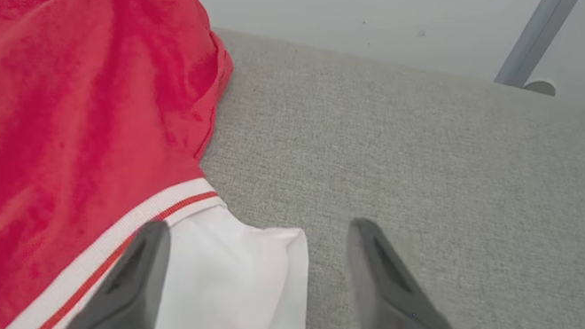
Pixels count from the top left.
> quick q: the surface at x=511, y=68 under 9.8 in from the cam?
No.
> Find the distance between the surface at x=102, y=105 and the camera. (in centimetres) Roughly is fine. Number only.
23
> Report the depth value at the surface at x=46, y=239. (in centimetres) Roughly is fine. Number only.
18
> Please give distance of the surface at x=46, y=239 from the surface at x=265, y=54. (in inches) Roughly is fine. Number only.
8
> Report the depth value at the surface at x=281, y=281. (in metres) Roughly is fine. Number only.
0.19
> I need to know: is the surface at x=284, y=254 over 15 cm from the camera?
Yes.
